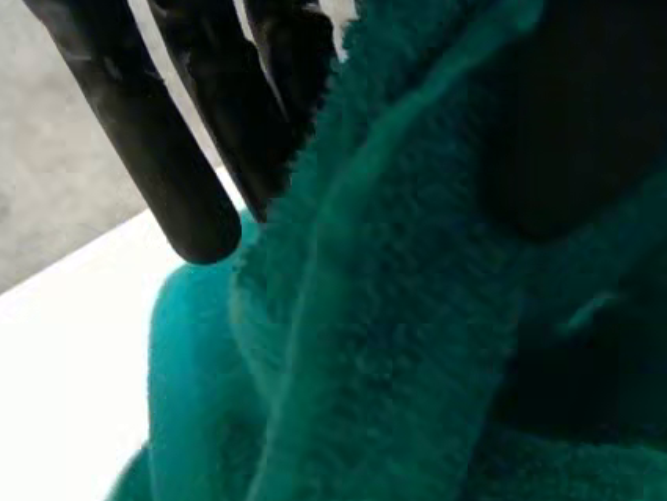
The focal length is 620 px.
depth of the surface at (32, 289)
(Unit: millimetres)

549 millimetres

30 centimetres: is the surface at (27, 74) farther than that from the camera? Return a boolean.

true

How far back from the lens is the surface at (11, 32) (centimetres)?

61.1 centimetres

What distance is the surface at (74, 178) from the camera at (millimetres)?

649 millimetres

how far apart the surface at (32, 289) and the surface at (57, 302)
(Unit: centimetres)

9.6 centimetres

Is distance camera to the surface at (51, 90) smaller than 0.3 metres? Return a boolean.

false

